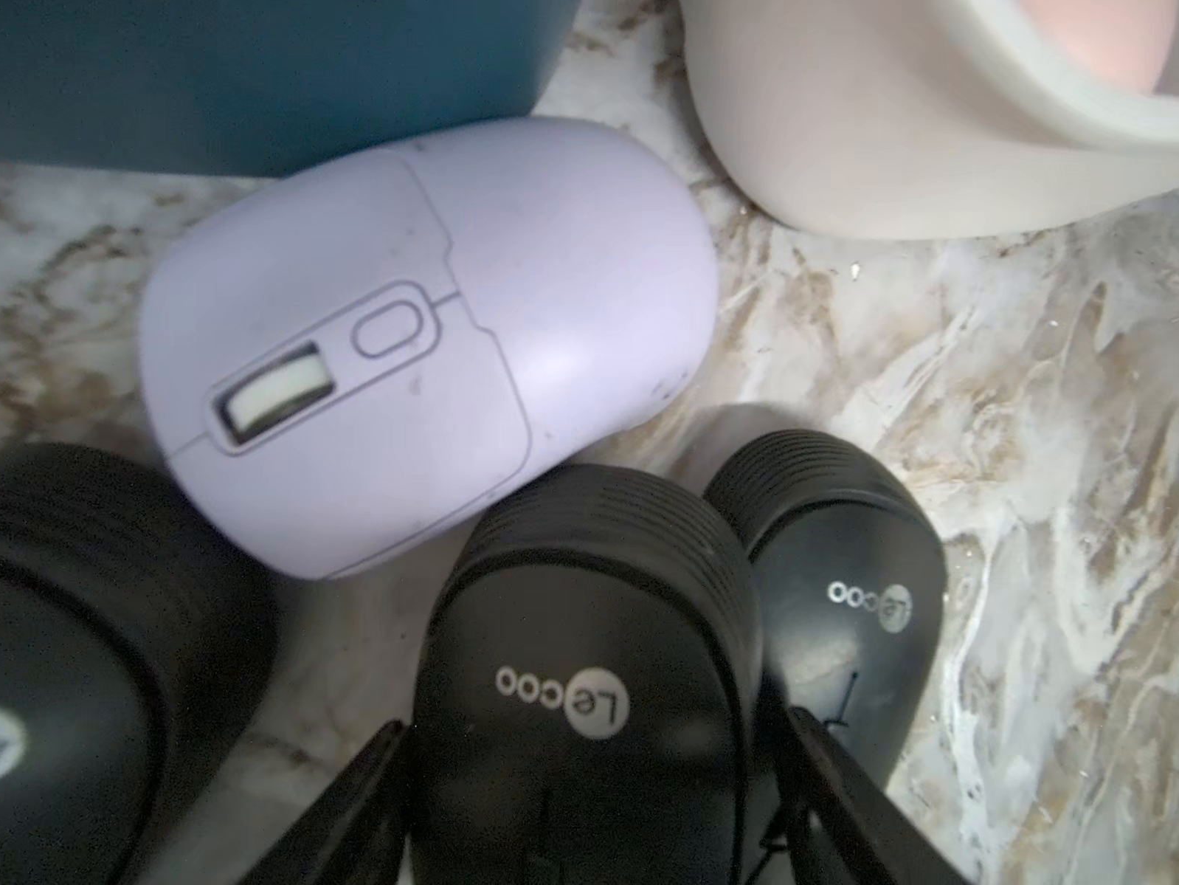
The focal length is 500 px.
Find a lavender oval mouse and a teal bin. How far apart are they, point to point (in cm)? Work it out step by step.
Lavender oval mouse: at (449, 305), depth ≈ 7.1 cm
Teal bin: at (204, 86), depth ≈ 6.8 cm
Difference across the image ≈ 4.3 cm
Depth difference = 7.1 - 6.8 = 0.3 cm
Total distance = √(difference across the image² + depth difference²) = √(4.3² + 0.3²) = 4.3 cm
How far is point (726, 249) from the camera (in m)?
0.125
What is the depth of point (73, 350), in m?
0.089
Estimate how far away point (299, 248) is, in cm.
6.8
